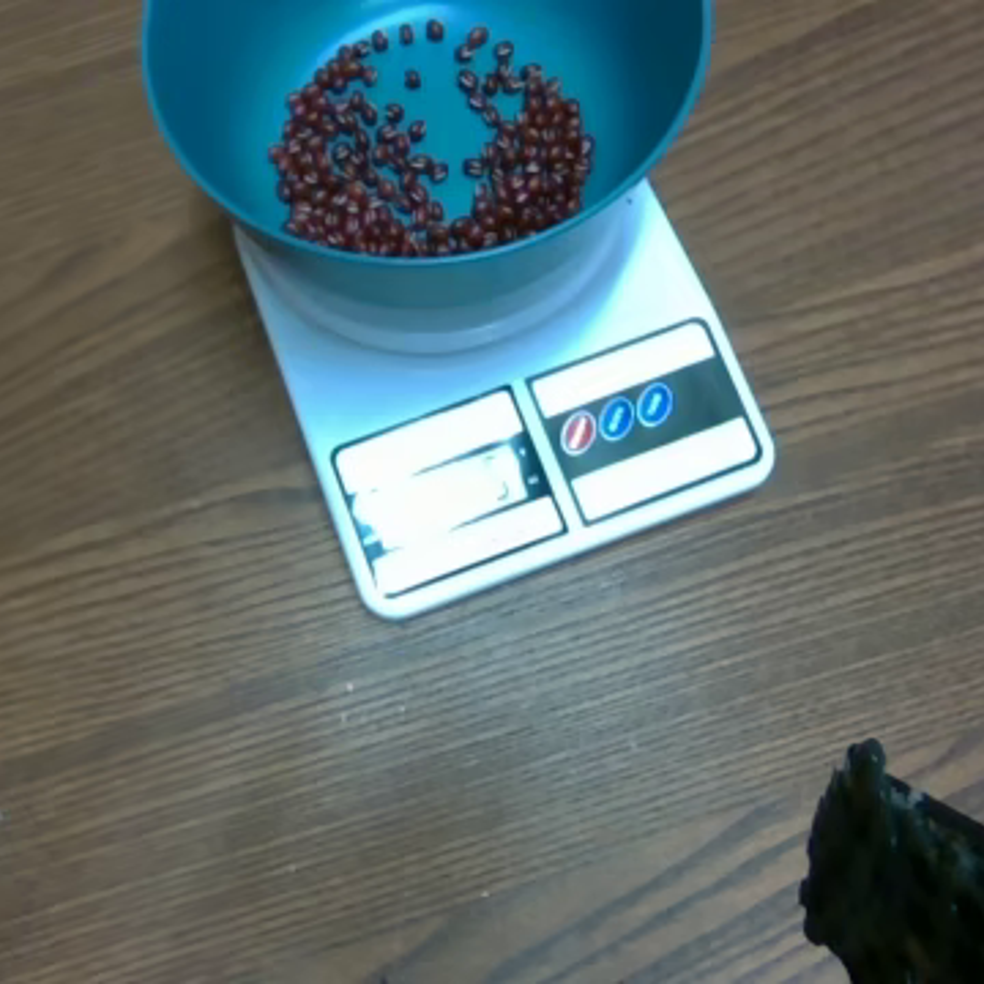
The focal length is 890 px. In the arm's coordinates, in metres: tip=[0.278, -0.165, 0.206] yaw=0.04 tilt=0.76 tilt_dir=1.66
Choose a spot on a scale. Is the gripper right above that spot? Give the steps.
Scale: at (523, 433)
Where the gripper would land: (430, 785)
Offset right in the picture ≈ 0.033 m
Offset up in the picture ≈ 0.116 m
Picture right, in the arm's axes = (cos(yaw), sin(yaw)) = (cos(0.04), sin(0.04)) = (0.999, 0.040)
Picture up, in the arm's axes = (-sin(yaw), cos(yaw)) = (-0.040, 0.999)
Move = offset right × picture right + offset up × picture up = 0.033 × (0.999, 0.040) + 0.116 × (-0.040, 0.999) = (0.028, 0.117) m
New position = tip + move = (0.278, -0.165) + (0.028, 0.117) = (0.306, -0.048) m
Length of the move = √(0.028² + 0.117²) = 0.120 m
Lined up (within 0.02 m)? 0.120 ≥ 0.02, so no
